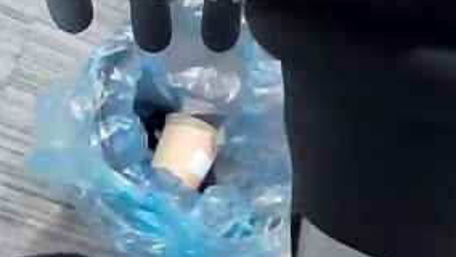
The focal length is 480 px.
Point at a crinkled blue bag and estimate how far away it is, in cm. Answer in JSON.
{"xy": [220, 233], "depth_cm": 36.9}
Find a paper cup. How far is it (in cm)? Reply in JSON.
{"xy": [188, 143], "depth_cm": 58.9}
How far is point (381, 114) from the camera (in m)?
0.06
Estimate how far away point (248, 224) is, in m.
0.38
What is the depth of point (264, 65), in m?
0.45
